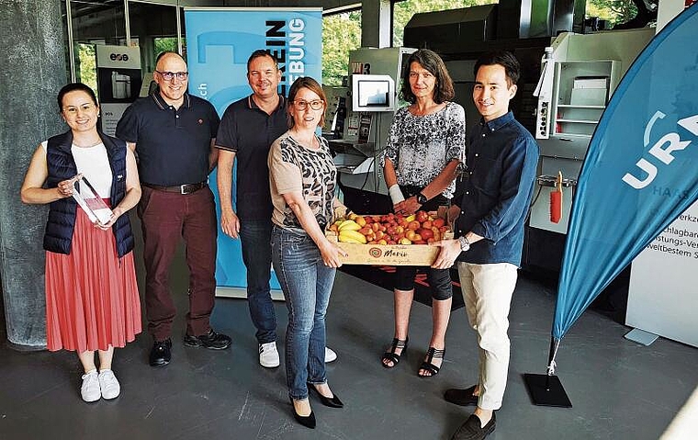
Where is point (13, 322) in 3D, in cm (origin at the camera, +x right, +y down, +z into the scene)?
(-203, 62, 347)

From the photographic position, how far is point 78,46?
974 centimetres

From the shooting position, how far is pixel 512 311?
4.12m

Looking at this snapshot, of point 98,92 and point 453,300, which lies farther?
point 98,92

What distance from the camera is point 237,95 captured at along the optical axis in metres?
4.06

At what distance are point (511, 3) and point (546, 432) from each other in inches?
150

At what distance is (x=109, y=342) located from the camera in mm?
2846

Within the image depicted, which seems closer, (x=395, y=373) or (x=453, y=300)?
(x=395, y=373)

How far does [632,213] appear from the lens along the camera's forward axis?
260 cm

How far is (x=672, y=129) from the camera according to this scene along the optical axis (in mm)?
2527

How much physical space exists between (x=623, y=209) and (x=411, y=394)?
1361mm

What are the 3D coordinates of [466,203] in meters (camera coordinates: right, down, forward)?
(0.51, -0.07, 2.51)

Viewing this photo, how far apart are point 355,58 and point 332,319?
3.64 meters

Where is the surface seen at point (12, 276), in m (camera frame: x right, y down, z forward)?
(-1.99, 0.33, 3.40)

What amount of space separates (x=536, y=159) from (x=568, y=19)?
3.18 m

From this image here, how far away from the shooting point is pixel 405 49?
608cm

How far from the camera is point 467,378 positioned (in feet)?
10.2

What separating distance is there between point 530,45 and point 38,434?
14.2 feet

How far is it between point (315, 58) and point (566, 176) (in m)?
2.08

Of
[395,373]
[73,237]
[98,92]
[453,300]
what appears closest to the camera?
[73,237]

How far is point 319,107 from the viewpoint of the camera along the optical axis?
239cm

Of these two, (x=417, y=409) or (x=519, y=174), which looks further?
(x=417, y=409)

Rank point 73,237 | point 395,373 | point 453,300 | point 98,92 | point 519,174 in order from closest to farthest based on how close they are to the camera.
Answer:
1. point 519,174
2. point 73,237
3. point 395,373
4. point 453,300
5. point 98,92
